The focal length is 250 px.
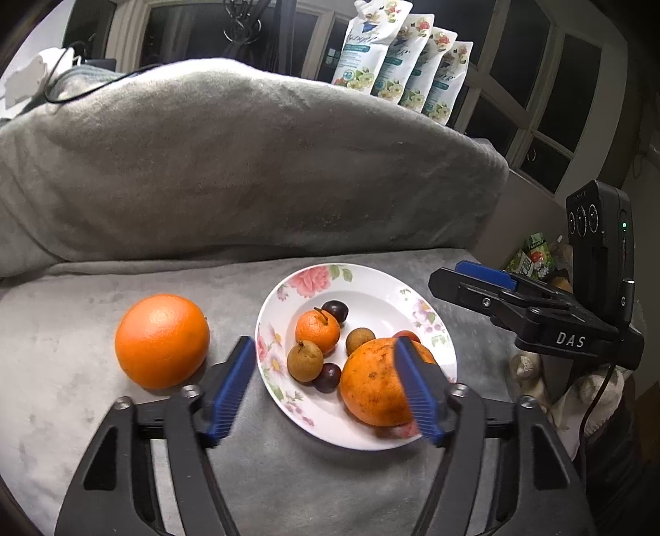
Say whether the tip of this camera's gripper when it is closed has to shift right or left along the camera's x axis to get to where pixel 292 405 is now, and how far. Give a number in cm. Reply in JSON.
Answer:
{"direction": "left", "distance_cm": 2.2}

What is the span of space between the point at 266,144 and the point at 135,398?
9.23 inches

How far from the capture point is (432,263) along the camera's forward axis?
1.199 feet

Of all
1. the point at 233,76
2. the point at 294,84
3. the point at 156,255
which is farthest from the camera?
the point at 156,255

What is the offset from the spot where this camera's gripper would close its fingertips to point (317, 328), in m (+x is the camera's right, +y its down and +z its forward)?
(-0.005, 0.008, 0.064)

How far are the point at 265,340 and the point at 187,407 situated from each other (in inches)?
4.65

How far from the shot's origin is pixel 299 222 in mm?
273

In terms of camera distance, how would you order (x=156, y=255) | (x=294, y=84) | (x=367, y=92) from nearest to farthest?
(x=294, y=84) < (x=156, y=255) < (x=367, y=92)

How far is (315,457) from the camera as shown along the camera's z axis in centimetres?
14.7

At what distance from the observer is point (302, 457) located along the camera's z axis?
145 millimetres

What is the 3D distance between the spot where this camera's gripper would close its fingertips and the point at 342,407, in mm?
82

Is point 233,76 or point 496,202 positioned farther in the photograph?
point 496,202

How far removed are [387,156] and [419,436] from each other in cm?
27.0

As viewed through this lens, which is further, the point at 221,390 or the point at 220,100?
the point at 220,100

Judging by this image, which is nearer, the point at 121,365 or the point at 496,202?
the point at 121,365

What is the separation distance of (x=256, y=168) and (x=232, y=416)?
0.19 metres

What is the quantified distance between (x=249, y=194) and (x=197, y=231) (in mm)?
65

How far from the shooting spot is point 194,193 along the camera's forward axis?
7.70 inches

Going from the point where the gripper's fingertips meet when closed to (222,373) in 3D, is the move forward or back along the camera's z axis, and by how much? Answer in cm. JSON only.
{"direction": "back", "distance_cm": 4.6}

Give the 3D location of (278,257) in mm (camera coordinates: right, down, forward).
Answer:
(-55, -20, 297)

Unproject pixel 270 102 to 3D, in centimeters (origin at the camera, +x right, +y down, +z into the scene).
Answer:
(-4.5, -14.1, 17.1)

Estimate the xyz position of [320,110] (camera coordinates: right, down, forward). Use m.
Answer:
(-0.004, -0.146, 0.193)

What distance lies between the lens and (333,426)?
150 mm

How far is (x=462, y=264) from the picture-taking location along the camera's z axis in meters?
0.21

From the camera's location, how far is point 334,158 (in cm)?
23.2

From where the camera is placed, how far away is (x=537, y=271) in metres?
0.54

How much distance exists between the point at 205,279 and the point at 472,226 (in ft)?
1.43
